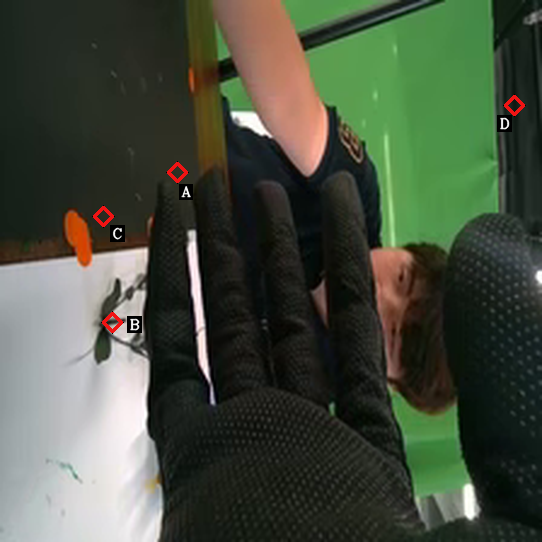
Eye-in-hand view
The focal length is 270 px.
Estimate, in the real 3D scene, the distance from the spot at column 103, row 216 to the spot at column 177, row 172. Between the spot at column 103, row 216 and the spot at column 177, row 172, the distance is 4.8in.
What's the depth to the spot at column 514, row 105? The spot at column 514, row 105 appears at a camera distance of 106.7in.
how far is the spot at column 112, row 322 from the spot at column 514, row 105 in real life The segment joining the spot at column 514, row 105 and the spot at column 112, row 322 has a length of 145.0in.
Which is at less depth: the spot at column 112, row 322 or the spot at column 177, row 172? For the spot at column 112, row 322 versus the spot at column 177, row 172, closer to the camera is the spot at column 112, row 322.
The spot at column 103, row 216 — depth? From where the picture was taken, the spot at column 103, row 216 is about 7.7in away.
